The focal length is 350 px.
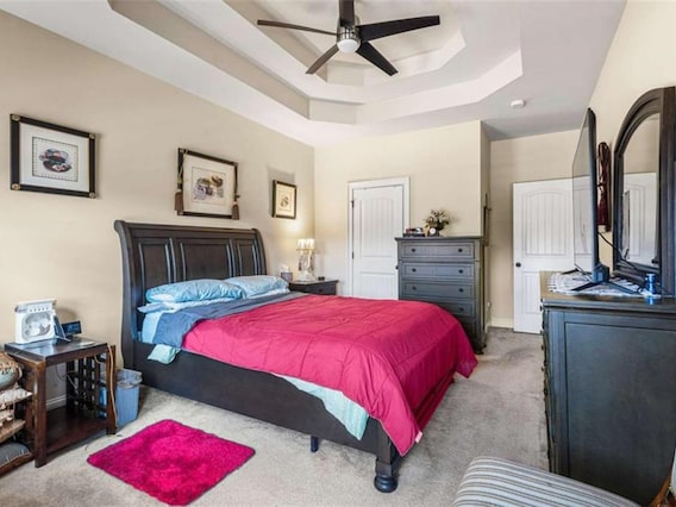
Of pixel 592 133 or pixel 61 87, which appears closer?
pixel 592 133

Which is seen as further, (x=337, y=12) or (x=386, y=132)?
(x=386, y=132)

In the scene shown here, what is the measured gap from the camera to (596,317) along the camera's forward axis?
55.0 inches

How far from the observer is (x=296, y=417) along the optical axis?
2.09m

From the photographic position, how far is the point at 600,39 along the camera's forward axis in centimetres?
261

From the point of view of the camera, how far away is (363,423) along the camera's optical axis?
1834 mm

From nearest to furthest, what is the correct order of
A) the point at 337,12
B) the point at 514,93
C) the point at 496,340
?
1. the point at 337,12
2. the point at 514,93
3. the point at 496,340

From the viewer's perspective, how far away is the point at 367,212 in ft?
17.0

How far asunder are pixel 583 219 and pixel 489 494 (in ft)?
7.04

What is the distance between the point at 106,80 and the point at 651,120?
3695 millimetres

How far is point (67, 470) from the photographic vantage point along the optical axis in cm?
195

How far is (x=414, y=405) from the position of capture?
1971 mm

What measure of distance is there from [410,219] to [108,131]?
3.49 metres

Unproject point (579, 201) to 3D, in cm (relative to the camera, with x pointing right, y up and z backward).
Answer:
(190, 41, -276)

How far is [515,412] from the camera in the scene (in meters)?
2.60

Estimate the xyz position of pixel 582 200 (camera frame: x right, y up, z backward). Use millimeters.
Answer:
(1765, 383, -2518)

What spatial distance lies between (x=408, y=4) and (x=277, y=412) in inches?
128

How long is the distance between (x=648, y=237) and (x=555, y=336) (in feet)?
2.46

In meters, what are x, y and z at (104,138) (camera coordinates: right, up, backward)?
(-1.91, 0.94, -2.92)

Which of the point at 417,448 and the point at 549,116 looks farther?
the point at 549,116

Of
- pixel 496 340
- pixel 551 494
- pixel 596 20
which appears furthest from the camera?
pixel 496 340

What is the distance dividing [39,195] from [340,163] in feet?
12.0

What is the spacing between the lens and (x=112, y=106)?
2.97 meters
